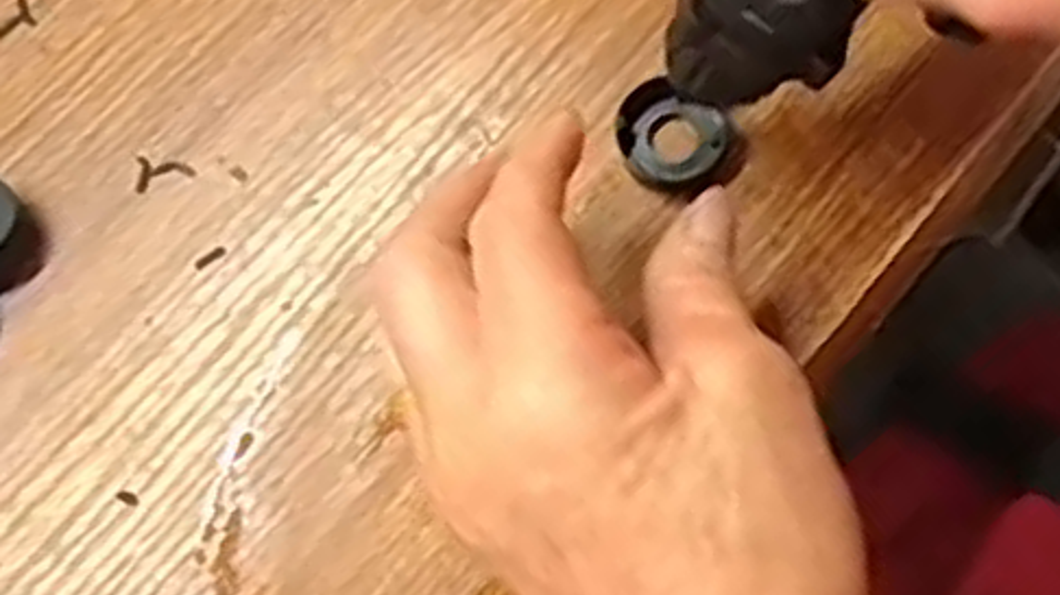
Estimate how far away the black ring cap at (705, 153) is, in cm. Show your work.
Endpoints: (620, 104), (728, 170)
Actual size ≈ 3.4 cm
Size in pixels = √((728 − 620)² + (170 − 104)²) = 127 px
Focal length ≈ 1420 px
Depth = focal length × actual size ÷ size in pixels = 1420 × 3.4 ÷ 127 = 38.0 cm
